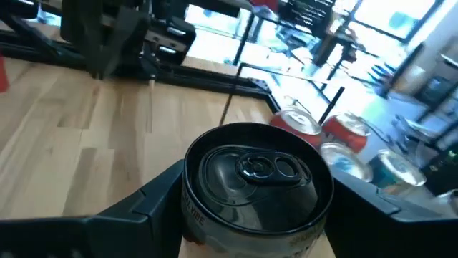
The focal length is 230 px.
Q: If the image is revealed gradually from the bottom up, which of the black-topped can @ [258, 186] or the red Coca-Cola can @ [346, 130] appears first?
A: the black-topped can
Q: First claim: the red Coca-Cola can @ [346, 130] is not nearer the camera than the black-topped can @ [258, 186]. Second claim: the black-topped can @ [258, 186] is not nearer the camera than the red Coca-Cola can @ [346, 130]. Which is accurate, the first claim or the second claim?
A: the first claim
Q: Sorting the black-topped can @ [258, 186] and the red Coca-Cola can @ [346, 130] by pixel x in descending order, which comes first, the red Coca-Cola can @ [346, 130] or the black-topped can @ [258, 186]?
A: the red Coca-Cola can
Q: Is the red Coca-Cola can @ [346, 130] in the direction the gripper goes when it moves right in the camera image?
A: yes
